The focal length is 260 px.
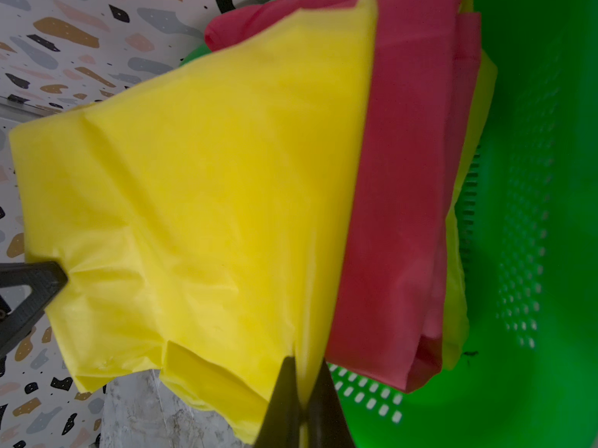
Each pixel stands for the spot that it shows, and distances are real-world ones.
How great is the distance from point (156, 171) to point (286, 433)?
0.10m

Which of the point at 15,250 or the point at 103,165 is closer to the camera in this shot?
the point at 103,165

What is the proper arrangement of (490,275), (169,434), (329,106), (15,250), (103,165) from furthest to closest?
(15,250) → (169,434) → (490,275) → (103,165) → (329,106)

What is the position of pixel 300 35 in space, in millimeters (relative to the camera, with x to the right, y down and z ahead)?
(0, -45, 66)

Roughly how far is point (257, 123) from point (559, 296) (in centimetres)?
12.7

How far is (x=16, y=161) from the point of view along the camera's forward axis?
157 mm

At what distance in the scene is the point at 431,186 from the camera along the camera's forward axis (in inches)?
5.08

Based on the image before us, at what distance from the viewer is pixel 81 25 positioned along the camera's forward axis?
287 millimetres

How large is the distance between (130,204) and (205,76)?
7.7 centimetres

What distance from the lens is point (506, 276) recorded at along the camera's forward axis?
0.499ft

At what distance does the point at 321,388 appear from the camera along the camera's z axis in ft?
0.24

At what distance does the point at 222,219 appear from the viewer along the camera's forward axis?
10.5cm

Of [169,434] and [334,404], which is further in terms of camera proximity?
[169,434]

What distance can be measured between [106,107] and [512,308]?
0.725 feet

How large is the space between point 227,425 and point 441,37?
43.0cm

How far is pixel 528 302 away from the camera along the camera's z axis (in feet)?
0.38

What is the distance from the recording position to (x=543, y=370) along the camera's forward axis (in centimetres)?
9.7

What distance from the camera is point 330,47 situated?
65 millimetres

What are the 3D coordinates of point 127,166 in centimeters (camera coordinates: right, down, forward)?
(-8.0, -2.5, 12.3)

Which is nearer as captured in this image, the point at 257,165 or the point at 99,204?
the point at 257,165

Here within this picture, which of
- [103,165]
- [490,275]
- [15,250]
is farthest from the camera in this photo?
[15,250]

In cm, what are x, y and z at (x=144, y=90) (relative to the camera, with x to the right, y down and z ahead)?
(-6.2, -5.0, 10.5)

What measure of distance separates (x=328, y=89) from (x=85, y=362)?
0.719 feet
